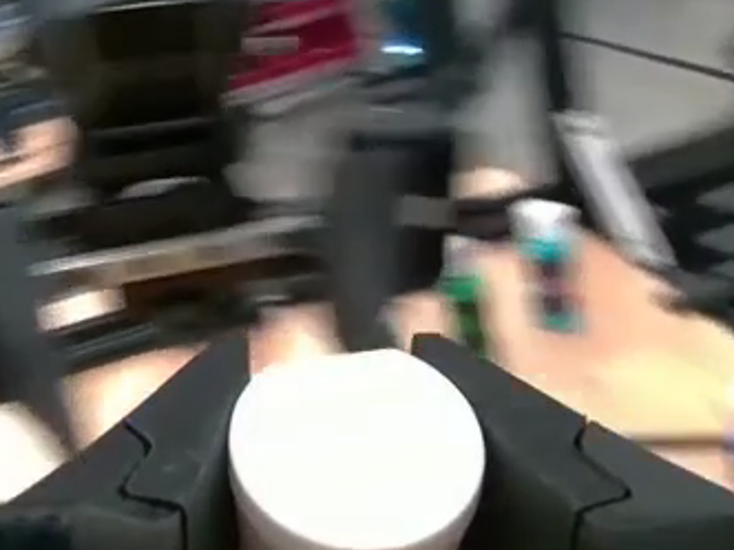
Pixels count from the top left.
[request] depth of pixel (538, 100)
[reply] 0.675 m.
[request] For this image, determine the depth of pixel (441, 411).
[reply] 0.079 m.
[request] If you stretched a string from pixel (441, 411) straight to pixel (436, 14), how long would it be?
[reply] 4.058 m.
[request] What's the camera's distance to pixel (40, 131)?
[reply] 2.017 m.
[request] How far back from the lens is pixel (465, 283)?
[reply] 0.528 m.
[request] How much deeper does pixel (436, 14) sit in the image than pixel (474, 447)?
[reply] 3.787 m.
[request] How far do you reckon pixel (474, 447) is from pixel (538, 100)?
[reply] 0.639 m.
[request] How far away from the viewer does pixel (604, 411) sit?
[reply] 0.495 m.
